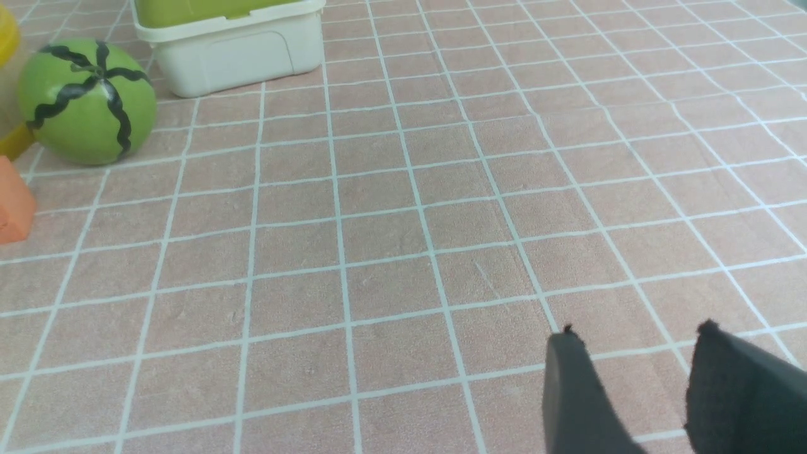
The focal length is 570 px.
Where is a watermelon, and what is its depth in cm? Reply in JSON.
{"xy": [87, 101], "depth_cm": 35.0}
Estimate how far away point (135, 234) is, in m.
0.337
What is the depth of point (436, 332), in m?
0.263
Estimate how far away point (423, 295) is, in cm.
28.0
